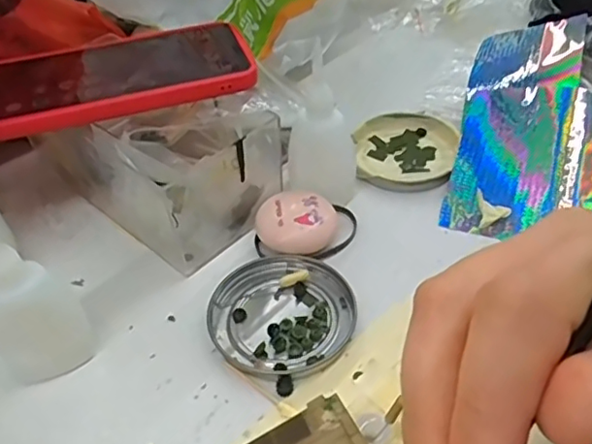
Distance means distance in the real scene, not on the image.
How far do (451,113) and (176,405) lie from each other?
293 mm

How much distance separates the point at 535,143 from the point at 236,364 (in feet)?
0.787

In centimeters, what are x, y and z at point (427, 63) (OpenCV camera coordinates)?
(11.9, -14.4, 54.5)

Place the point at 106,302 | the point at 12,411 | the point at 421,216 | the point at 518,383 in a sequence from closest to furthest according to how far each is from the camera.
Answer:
1. the point at 518,383
2. the point at 12,411
3. the point at 106,302
4. the point at 421,216

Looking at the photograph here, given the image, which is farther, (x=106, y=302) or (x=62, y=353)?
(x=106, y=302)

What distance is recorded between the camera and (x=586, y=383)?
10.5 centimetres

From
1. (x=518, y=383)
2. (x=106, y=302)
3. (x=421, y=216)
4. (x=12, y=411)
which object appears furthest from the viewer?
(x=421, y=216)

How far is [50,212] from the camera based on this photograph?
16.05 inches

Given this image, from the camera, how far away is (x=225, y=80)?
14.28 inches

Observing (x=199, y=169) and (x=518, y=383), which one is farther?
(x=199, y=169)

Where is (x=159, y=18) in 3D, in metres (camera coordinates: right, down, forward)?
(-0.102, -0.152, 0.450)

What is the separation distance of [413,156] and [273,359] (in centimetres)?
19.3

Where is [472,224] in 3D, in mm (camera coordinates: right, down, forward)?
(110, 2, 377)

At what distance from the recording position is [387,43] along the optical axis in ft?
1.850

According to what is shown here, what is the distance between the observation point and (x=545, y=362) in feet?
0.377

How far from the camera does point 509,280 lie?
12.3cm

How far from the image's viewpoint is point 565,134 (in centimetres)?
39.4

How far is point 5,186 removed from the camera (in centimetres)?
41.9

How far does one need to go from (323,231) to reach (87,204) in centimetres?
16.9

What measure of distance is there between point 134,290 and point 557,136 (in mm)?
289

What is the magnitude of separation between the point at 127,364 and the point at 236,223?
0.352ft

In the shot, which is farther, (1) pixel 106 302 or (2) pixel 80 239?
(2) pixel 80 239

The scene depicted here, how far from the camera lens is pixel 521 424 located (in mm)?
115
